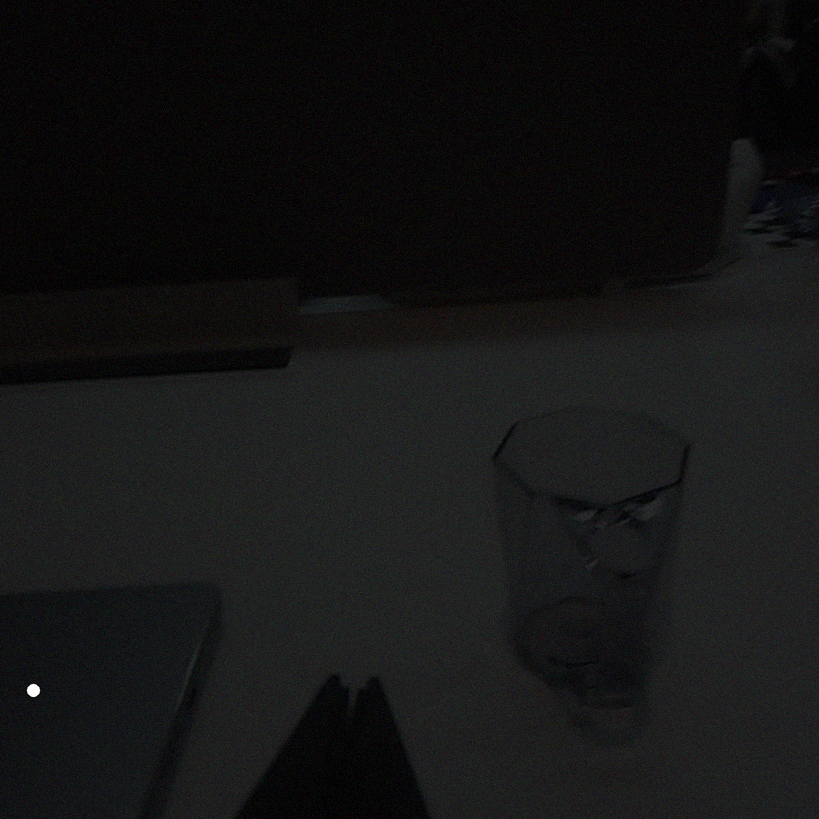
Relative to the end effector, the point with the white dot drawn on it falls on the left.
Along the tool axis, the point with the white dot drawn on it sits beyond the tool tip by 0.16 m.
